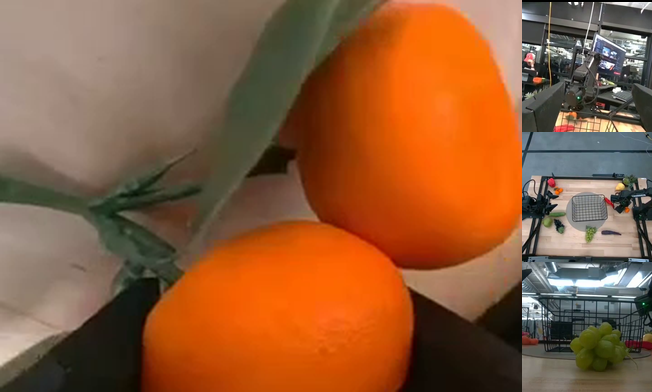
Let me know the depth of the green leaves located at (254, 80).
(a) 4.8 centimeters
(b) 6.8 centimeters
(c) 3.3 centimeters
(d) 9.7 centimeters
(d)
What distance is there between the spot at pixel (195, 56) and the spot at pixel (162, 258)?
(a) 2.1 centimeters
(b) 3.9 centimeters
(b)
Please tell me the depth of the spot at pixel (71, 22) as seen from the camera.
(a) 9.1 centimeters
(b) 5.8 centimeters
(a)
Can you tell how far the spot at pixel (320, 55) is from the camera?
(a) 14.3 centimeters
(b) 8.3 centimeters
(b)
How far back from the spot at pixel (354, 61) is the spot at pixel (162, 258) along the optical axis?
(a) 5.2 centimeters
(b) 2.7 centimeters
(b)
How far into the scene is the spot at pixel (252, 358), counting from the camera?
(a) 1.9 centimeters
(b) 3.6 centimeters
(c) 6.8 centimeters
(d) 1.0 centimeters
(c)
Determine the distance from the spot at pixel (71, 22) to the green leaves located at (254, 80).
(a) 3.1 centimeters
(b) 1.5 centimeters
(c) 0.7 centimeters
(a)
